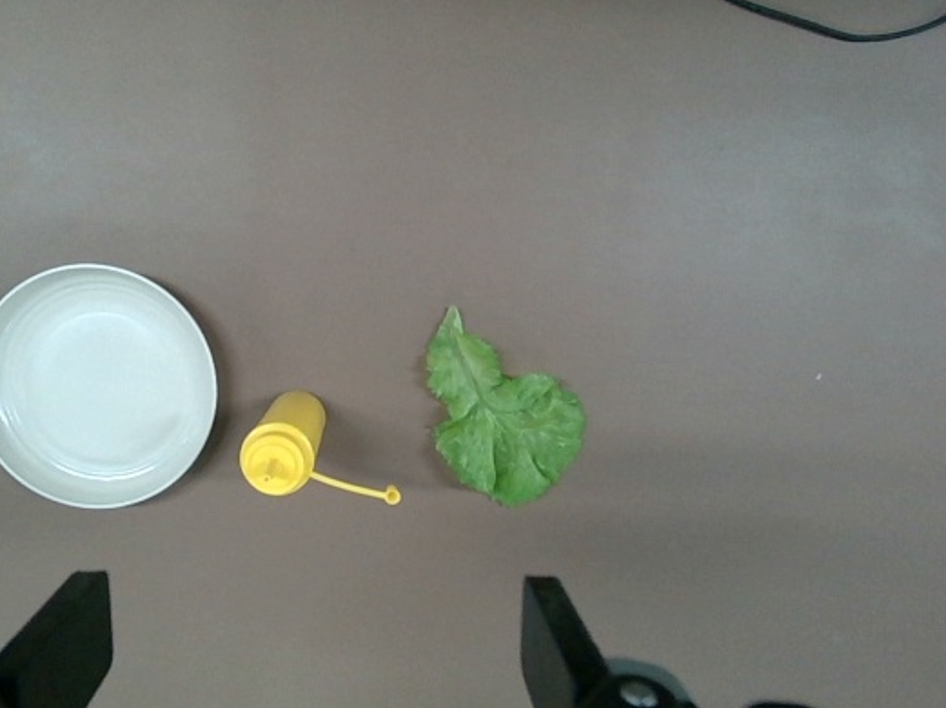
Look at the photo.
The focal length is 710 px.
**Is the leaf left or right of the gripper, and by how much (mm)?**
Right: 126 mm.

**is the yellow squeeze bottle left of the jaws
Answer yes or no.**
Yes.

**How far forward is the leaf, measured from the fingertips along where the gripper points (mm)?**
399 mm.

